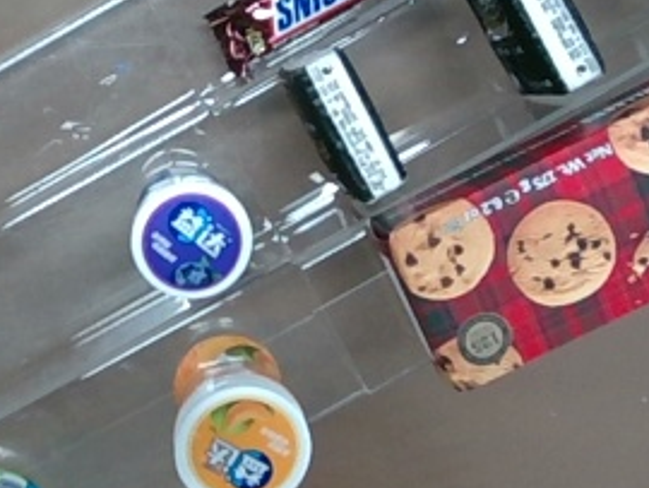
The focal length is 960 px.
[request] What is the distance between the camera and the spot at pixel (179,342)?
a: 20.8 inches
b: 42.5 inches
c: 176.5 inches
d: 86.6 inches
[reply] a
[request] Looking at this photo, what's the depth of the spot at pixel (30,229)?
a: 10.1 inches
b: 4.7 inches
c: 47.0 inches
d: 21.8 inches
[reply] d
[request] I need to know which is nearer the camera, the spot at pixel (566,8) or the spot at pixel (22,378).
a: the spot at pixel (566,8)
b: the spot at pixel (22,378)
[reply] a
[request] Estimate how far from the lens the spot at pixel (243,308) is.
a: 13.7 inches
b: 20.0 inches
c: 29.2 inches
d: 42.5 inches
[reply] b
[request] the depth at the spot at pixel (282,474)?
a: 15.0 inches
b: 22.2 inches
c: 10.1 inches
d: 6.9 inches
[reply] a
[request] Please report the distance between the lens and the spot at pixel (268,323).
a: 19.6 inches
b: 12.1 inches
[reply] a
